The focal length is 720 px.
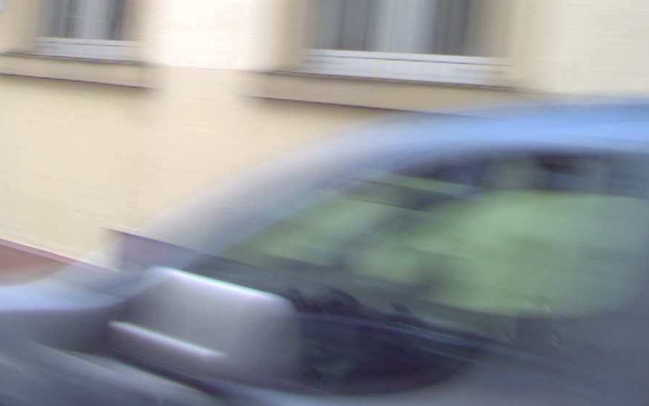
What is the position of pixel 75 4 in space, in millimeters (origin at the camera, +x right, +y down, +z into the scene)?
(-1820, -1394, 5020)

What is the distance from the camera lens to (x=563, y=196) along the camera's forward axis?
142cm

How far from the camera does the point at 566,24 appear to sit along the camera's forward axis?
350 cm

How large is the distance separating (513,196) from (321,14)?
113 inches

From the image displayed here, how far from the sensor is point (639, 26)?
3.38m

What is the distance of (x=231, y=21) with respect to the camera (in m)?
4.23

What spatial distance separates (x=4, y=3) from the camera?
5.09 m

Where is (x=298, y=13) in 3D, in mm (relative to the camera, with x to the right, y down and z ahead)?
(-156, -1034, 4055)

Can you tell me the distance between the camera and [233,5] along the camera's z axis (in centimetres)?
424

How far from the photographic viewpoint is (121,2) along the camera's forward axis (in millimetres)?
4830

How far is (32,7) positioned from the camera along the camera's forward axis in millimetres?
5078

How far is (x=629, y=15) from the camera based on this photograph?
339cm

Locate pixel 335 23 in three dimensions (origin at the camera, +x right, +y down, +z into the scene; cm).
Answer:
(5, -100, 420)
